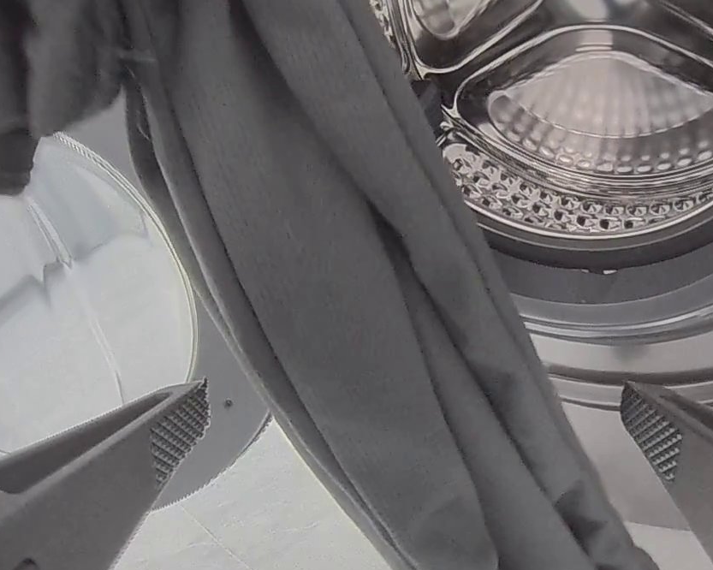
Query: As seen in the photo, which lies farther from the camera: point [511, 16] or point [141, 208]? Reply in plain English.
Result: Point [511, 16] is further.
Query: Is the separation between point [446, 98] and the camera under 40 centimetres? Yes or no?
Result: no
Query: Report the point-to-point distance between point [511, 16] and point [141, 208]. Round it. Reply in plain English.
Result: Around 41 centimetres.
Query: Tell me how far into the scene point [513, 231] sits, measured from the camera. Round it. Reply in plain English.
Result: 32 centimetres from the camera.
Query: How far into the scene is point [537, 94], counting from the camera? Round it. Reply in plain English.
Result: 45 centimetres or so.
Query: Q: distance between point [513, 231] and point [644, 110]? Round it. Reply in plain English.
Result: Looks like 24 centimetres.
